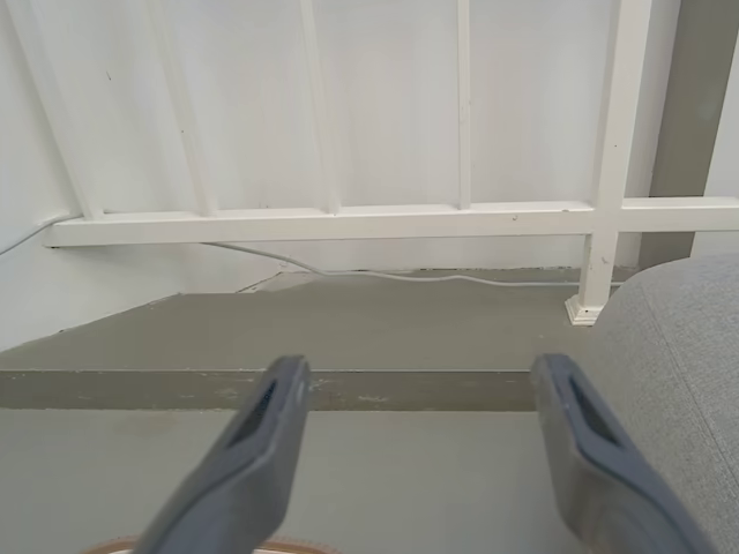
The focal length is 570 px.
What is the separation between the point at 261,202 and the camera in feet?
3.729

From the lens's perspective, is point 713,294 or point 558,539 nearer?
point 713,294

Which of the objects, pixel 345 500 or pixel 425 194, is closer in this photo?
pixel 345 500

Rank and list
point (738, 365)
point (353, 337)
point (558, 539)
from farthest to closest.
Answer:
point (353, 337), point (558, 539), point (738, 365)

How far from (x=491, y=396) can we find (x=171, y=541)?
76.6 cm

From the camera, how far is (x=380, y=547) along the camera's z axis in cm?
62.1

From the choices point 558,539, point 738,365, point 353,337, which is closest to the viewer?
point 738,365

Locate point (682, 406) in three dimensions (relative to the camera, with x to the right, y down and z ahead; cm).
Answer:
(19.9, 8.2, 33.9)

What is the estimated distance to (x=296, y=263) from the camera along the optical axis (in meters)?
1.131

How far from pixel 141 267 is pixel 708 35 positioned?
1.014m

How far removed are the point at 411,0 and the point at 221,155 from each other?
0.430 m

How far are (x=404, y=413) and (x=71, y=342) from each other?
58.0 cm

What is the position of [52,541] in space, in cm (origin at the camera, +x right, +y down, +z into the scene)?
(-38.9, 32.6, 68.4)

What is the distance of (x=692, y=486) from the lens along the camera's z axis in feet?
0.974

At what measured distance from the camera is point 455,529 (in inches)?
24.80

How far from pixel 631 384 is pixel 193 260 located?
2.910 ft

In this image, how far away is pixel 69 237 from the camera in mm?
934

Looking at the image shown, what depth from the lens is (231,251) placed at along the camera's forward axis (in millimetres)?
1141

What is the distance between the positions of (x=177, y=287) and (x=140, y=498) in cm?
46.2

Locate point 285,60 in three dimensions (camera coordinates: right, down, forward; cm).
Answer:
(-14.1, -37.1, 101.8)

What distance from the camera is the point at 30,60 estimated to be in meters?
0.839

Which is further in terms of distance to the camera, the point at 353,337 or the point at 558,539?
the point at 353,337

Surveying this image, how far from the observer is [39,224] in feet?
3.057
